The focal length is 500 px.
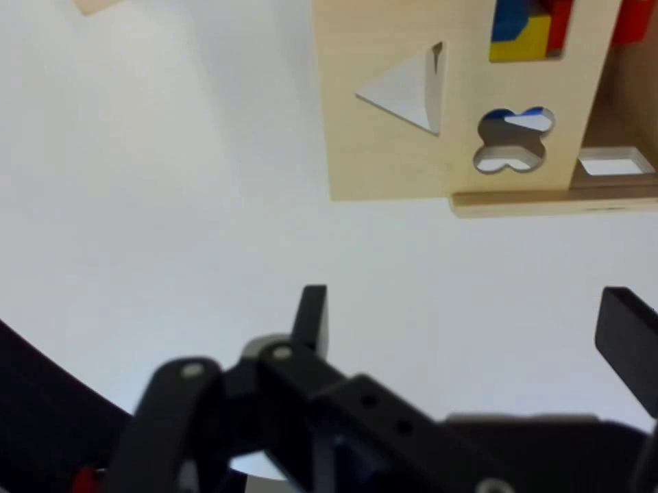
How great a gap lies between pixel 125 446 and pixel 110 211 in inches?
15.53

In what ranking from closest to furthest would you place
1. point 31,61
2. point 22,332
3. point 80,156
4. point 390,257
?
point 31,61
point 80,156
point 390,257
point 22,332

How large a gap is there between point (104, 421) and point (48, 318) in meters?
1.838

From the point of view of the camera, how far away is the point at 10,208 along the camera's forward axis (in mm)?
450

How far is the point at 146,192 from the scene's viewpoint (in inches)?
17.00

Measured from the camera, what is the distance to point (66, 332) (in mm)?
558

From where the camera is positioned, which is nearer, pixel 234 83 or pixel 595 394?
pixel 234 83

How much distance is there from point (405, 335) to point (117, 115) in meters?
0.346

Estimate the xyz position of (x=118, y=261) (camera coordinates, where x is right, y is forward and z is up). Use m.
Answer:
(-0.195, 0.487, -0.014)

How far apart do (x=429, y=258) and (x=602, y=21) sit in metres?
0.285

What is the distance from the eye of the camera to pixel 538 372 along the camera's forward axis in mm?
573

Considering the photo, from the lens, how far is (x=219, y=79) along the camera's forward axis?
36.3cm

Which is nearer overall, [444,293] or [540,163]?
[540,163]

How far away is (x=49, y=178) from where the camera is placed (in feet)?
1.403

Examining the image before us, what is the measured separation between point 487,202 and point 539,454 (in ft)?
0.650

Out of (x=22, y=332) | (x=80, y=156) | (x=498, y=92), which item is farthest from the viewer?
(x=22, y=332)

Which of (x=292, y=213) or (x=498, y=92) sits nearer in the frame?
(x=498, y=92)

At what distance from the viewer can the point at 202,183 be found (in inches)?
16.69

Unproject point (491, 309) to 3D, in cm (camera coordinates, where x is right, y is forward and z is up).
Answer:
(16.8, 50.8, -6.5)

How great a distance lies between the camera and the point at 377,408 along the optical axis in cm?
8.9

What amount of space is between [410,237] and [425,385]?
0.233 m

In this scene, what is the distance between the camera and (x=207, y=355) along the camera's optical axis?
22.69 inches

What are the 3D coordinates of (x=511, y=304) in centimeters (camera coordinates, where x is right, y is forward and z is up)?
(18.7, 50.2, -5.9)
